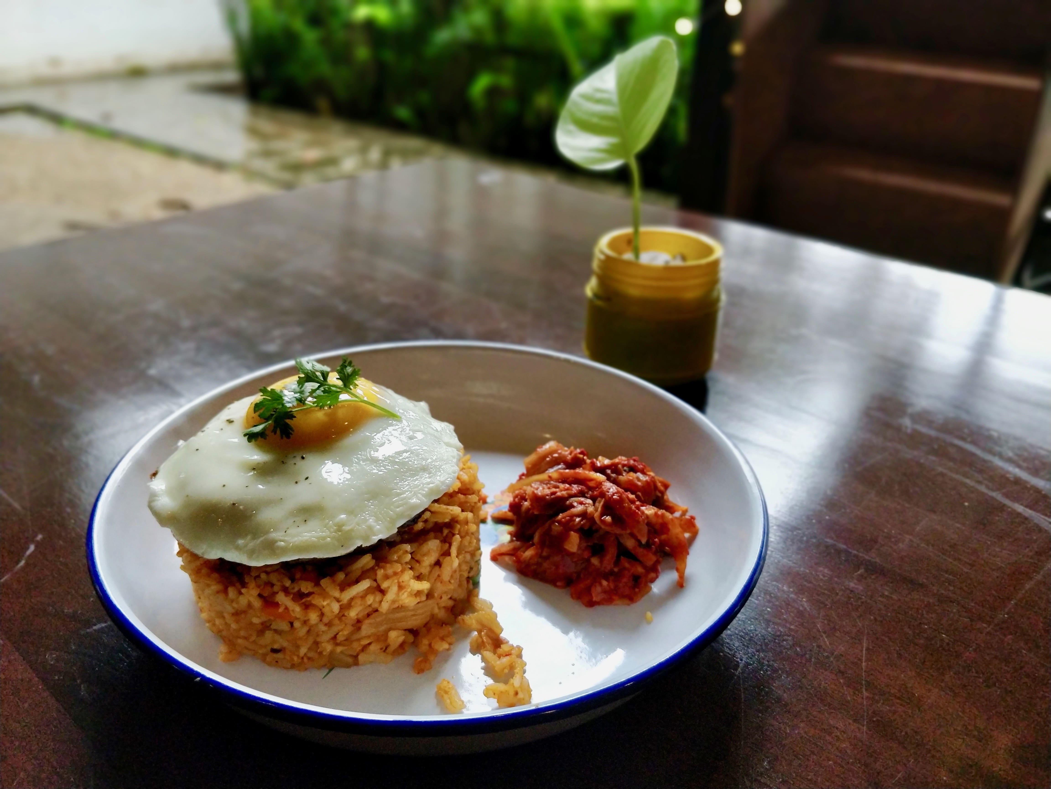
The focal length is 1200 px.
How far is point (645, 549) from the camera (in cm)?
43.0
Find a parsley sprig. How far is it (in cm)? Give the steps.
Position in the image: (307, 397)
Edges: (244, 432), (360, 374)
Size in the image = sqrt((360 - 244)^2 + (432 - 374)^2) = 130 px
Real size ≈ 4.5 cm
Distance from the camera = focal length * real size / size in the image = 1200 * 4.5 / 130 = 41.5 cm
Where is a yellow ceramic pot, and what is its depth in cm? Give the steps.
Position in the image: (656, 305)
Edges: (650, 379), (662, 227)
Size in the image = sqrt((662 - 650)^2 + (379 - 227)^2) = 152 px
Real size ≈ 6.8 cm
Distance from the camera = focal length * real size / size in the image = 1200 * 6.8 / 152 = 53.7 cm
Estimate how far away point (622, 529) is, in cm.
42.8
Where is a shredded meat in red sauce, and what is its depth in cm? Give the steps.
Position in the image: (593, 525)
Edges: (509, 504), (687, 548)
Size in the image = sqrt((687 - 509)^2 + (548 - 504)^2) = 183 px
Real size ≈ 6.7 cm
Distance from the camera = focal length * real size / size in the image = 1200 * 6.7 / 183 = 43.9 cm
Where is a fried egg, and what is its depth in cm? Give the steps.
Position in the image: (306, 479)
Edges: (151, 510), (460, 450)
Size in the image = sqrt((460 - 151)^2 + (510 - 450)^2) = 315 px
Real size ≈ 10.4 cm
Distance from the camera = focal length * real size / size in the image = 1200 * 10.4 / 315 = 39.6 cm
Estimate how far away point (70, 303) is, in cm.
64.5
